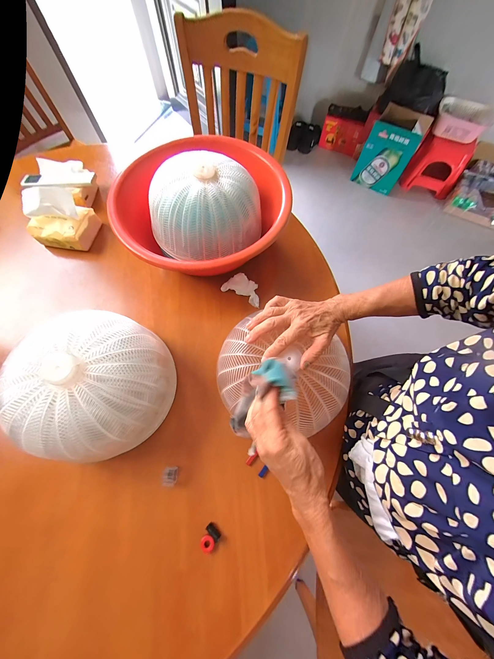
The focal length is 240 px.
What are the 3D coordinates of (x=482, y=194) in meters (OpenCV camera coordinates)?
(1.467, -0.840, 1.465)

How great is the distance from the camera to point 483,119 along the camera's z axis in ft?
4.502

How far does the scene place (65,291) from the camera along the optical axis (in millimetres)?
545

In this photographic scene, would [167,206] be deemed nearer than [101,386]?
No

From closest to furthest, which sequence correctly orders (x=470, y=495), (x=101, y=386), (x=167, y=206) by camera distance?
(x=470, y=495) < (x=101, y=386) < (x=167, y=206)

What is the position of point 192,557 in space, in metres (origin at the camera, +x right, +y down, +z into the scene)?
(-0.086, 0.359, 0.371)

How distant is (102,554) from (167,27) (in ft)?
7.952

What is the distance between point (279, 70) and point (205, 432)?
103.2 centimetres

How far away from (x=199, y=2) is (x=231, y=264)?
1.632 metres

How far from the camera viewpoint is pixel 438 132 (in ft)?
4.599

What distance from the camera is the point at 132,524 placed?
0.390m

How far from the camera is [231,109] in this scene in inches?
35.30

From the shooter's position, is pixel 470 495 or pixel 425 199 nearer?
pixel 470 495

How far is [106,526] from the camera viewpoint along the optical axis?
1.287 ft

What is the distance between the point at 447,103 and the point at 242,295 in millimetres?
1960

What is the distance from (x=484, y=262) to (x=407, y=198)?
5.644ft

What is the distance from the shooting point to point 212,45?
74.9 cm

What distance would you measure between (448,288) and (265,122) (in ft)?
3.211

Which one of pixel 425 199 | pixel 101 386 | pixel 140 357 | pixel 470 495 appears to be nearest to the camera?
pixel 470 495

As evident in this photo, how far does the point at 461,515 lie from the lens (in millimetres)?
192

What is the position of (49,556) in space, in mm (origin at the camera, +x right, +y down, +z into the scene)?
(-317, 366, 379)

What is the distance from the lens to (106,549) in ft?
1.248

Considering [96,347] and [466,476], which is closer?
[466,476]
